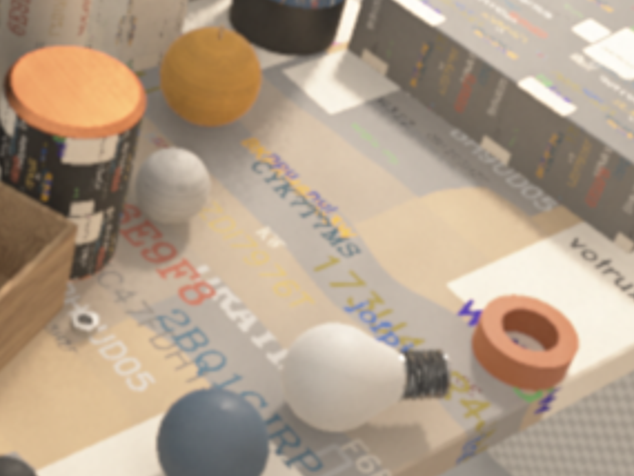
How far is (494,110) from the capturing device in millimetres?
997

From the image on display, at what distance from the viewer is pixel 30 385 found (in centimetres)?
78.1

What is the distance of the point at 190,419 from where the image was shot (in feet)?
2.384

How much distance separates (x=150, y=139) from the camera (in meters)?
0.947

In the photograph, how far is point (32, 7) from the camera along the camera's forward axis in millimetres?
850

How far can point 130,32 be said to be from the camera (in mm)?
963

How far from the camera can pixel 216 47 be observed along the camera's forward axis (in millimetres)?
934

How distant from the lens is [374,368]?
30.81 inches

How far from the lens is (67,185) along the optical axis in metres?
0.786

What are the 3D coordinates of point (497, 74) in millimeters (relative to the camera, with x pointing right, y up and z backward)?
(110, 101, -985)
